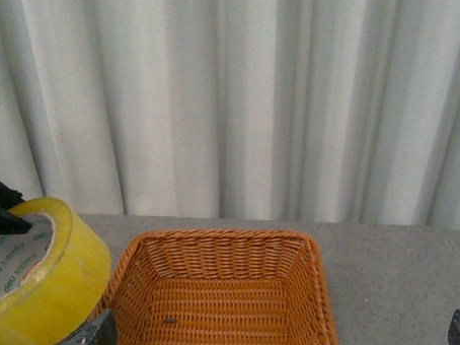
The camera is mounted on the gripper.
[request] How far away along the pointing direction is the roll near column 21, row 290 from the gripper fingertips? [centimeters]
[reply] 12.5 cm.
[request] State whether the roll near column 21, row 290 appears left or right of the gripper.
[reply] Left.
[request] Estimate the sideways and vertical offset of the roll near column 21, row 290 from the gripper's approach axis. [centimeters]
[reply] Left: 14.8 cm, down: 9.2 cm.
